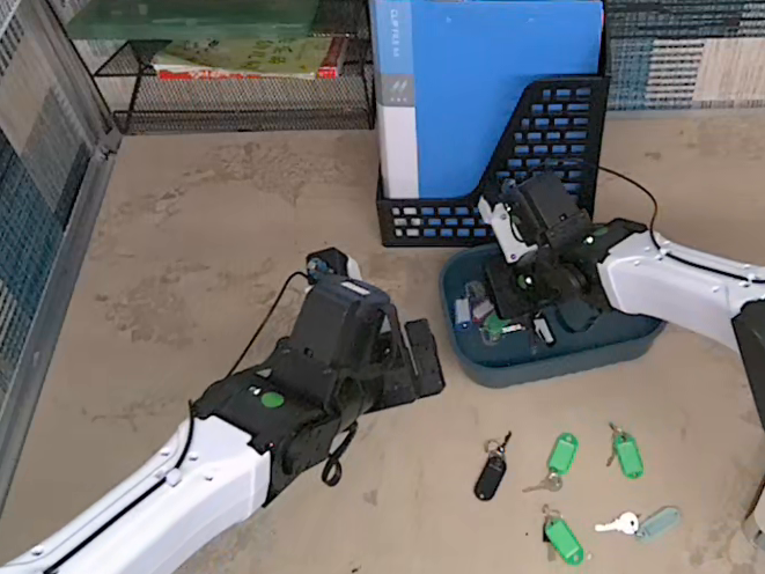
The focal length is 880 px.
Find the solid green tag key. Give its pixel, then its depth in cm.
(560, 538), 86.6 cm
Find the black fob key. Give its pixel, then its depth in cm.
(491, 476), 91.3 cm
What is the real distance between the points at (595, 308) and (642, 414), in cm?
23.2
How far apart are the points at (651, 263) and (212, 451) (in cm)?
37.2
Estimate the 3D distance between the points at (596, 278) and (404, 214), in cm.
34.1
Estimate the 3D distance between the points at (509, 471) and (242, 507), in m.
0.41
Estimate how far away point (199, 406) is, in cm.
58.6
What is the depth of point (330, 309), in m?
0.64
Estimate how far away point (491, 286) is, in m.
0.94
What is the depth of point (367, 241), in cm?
109.3
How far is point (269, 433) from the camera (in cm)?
57.6
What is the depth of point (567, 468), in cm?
91.7
